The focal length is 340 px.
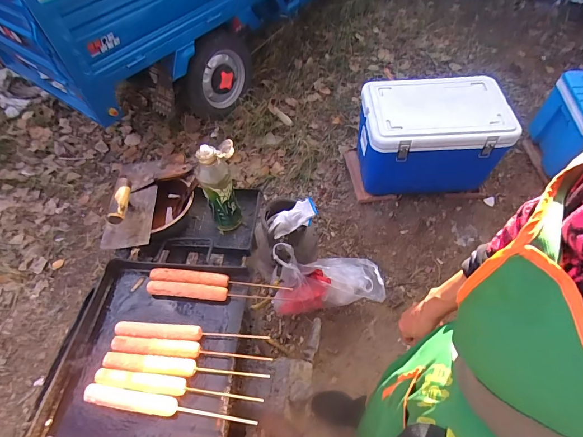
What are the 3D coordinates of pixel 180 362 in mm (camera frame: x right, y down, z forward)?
(-190, 249, 587)

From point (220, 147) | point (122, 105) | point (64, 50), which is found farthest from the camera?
point (122, 105)

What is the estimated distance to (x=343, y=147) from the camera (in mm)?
1790

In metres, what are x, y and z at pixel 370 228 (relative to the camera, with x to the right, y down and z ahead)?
(0.358, 0.045, 1.553)

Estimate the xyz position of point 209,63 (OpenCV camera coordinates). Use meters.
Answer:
(-0.422, -0.796, 1.755)

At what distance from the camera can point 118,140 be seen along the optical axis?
2005 mm

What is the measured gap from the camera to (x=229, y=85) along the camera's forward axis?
182.8cm

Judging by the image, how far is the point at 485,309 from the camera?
24.5 cm

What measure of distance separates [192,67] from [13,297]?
131.1cm

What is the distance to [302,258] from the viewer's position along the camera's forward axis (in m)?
1.183

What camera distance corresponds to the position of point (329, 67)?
82.55 inches

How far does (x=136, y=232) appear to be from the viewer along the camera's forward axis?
720 millimetres

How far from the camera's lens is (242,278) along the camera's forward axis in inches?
27.23

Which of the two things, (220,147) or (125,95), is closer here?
(220,147)

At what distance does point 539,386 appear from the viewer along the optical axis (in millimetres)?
198

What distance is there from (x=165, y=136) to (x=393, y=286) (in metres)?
1.466

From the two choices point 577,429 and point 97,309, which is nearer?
point 577,429

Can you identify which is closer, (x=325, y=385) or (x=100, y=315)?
(x=100, y=315)

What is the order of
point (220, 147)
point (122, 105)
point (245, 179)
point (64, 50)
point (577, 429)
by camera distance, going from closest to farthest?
1. point (577, 429)
2. point (220, 147)
3. point (64, 50)
4. point (245, 179)
5. point (122, 105)

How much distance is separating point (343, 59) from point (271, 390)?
2073mm

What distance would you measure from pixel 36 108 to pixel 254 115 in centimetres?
136.1

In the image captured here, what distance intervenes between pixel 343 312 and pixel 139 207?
89.3cm

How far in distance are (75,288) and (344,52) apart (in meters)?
2.006
